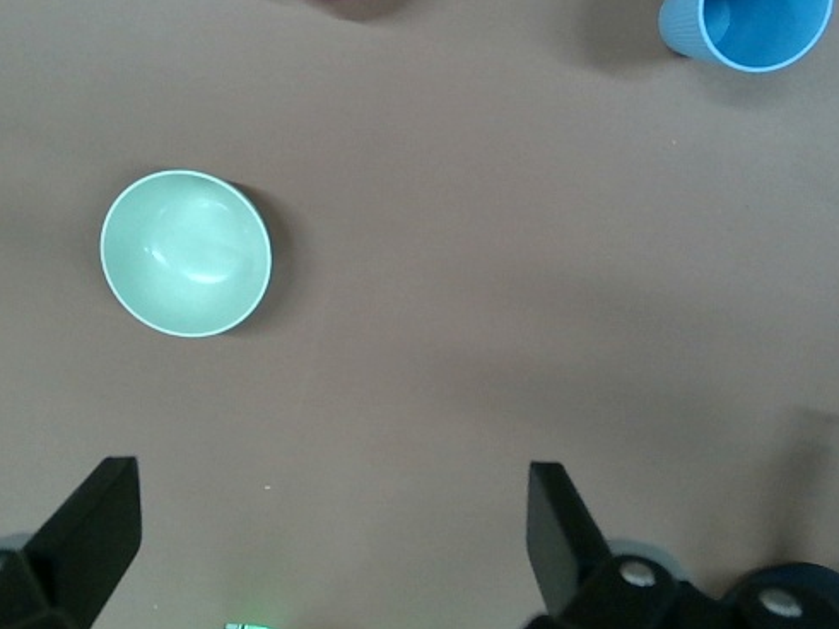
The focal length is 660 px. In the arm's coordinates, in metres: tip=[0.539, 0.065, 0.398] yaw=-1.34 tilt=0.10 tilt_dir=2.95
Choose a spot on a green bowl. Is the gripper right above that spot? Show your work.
Green bowl: pixel (183, 248)
Spot straight below the gripper: (385, 207)
Offset right in the picture ≈ -0.173 m
Offset up in the picture ≈ -0.034 m
Picture right, in the arm's axes = (cos(yaw), sin(yaw)) = (cos(-1.34), sin(-1.34)) = (0.229, -0.973)
Picture up, in the arm's axes = (-sin(yaw), cos(yaw)) = (0.973, 0.229)
Move = offset right × picture right + offset up × picture up = -0.173 × (0.229, -0.973) + (-0.034) × (0.973, 0.229) = (-0.073, 0.161) m
Goal = tip + move = (0.539, 0.065) + (-0.073, 0.161) = (0.466, 0.226) m
Length of the move = √((-0.073)² + 0.161²) = 0.177 m
Lined up (within 0.02 m)? 0.177 ≥ 0.02, so no
